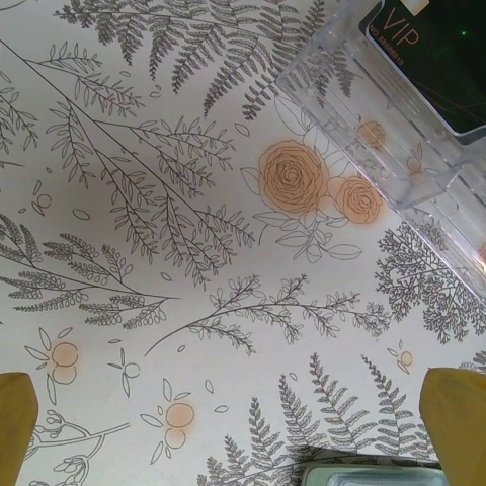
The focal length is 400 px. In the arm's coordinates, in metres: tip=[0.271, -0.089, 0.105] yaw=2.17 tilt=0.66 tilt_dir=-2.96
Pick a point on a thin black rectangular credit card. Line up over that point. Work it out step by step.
Thin black rectangular credit card: pixel (470, 55)
Going straight down, the gripper lands at: (169, 346)
Error right in the image ≈ 0.127 m
Error up in the image ≈ 0.130 m
Image right, in the arm's axes = (cos(yaw), sin(yaw)) = (cos(2.17), sin(2.17)) = (-0.564, 0.826)
Image up, in the arm's axes = (-sin(yaw), cos(yaw)) = (-0.826, -0.564)
Move = error right × image right + error up × image up = 0.127 × (-0.564, 0.826) + 0.130 × (-0.826, -0.564) = (-0.179, 0.032) m
New position = tip + move = (0.271, -0.089) + (-0.179, 0.032) = (0.092, -0.057) m
Distance to move = √((-0.179)² + 0.032²) = 0.182 m
Lined up to begin with (within 0.02 m)? 0.182 ≥ 0.02, so no
